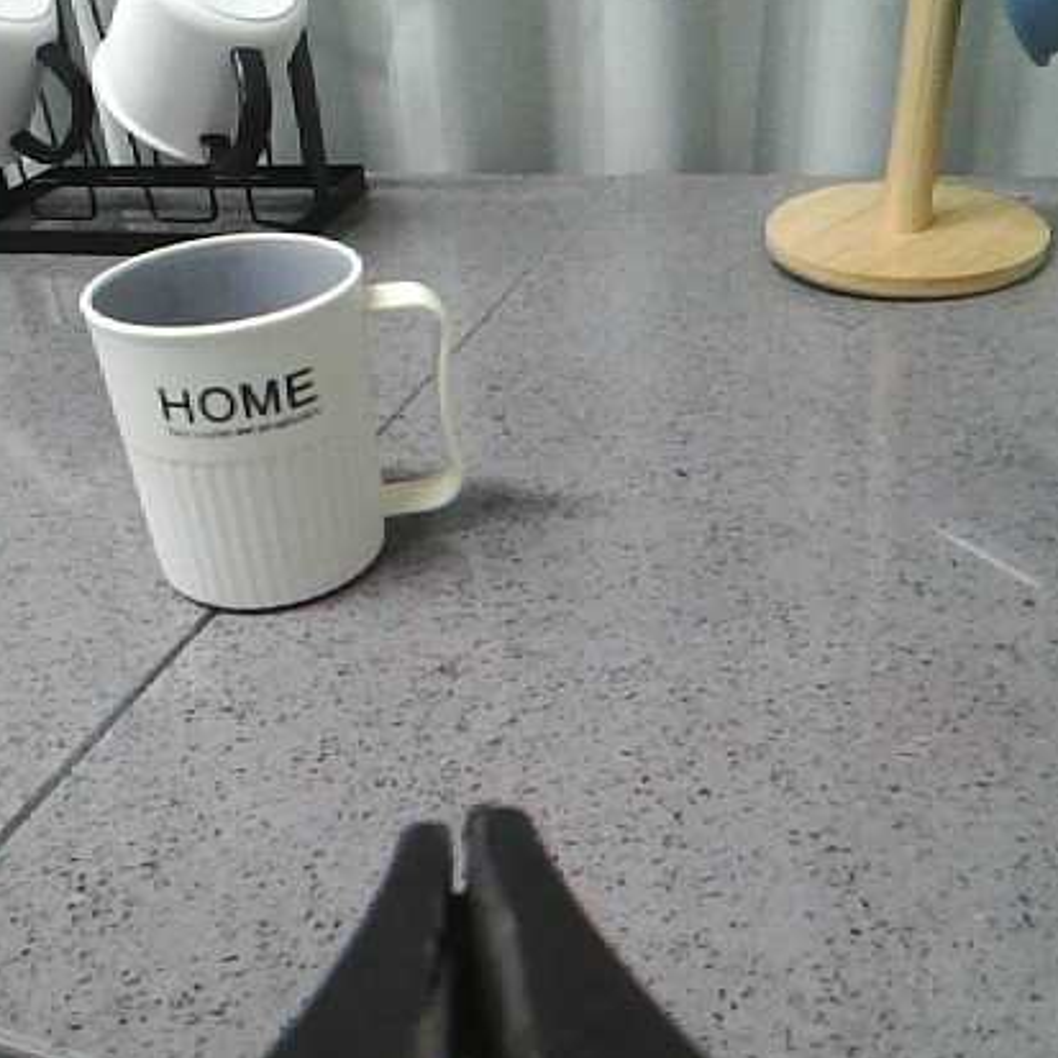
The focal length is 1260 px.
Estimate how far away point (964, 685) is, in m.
0.336
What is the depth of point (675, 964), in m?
0.268
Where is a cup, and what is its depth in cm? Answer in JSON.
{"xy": [231, 341], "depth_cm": 34.3}
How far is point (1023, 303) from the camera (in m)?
0.545
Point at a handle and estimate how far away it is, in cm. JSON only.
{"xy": [418, 495], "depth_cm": 41.9}
